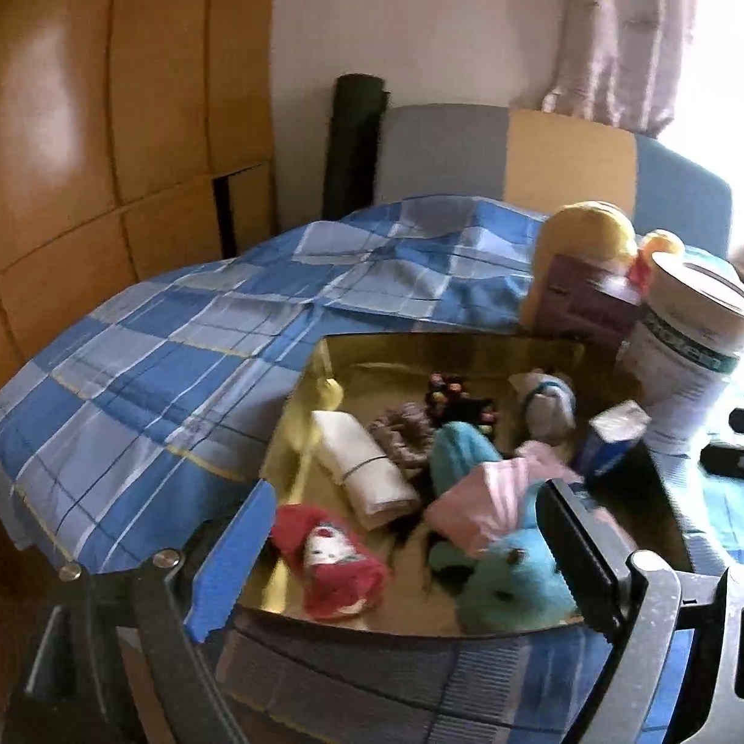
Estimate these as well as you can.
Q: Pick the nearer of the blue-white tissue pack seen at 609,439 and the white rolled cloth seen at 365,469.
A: The blue-white tissue pack
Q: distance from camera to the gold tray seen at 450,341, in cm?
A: Approximately 37.8 cm
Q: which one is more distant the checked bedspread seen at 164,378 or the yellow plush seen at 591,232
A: The checked bedspread
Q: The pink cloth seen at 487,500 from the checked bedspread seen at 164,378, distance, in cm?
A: Approximately 39.8 cm
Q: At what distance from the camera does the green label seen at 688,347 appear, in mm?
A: Approximately 250 mm
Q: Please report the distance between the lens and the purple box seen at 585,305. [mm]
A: Approximately 339 mm
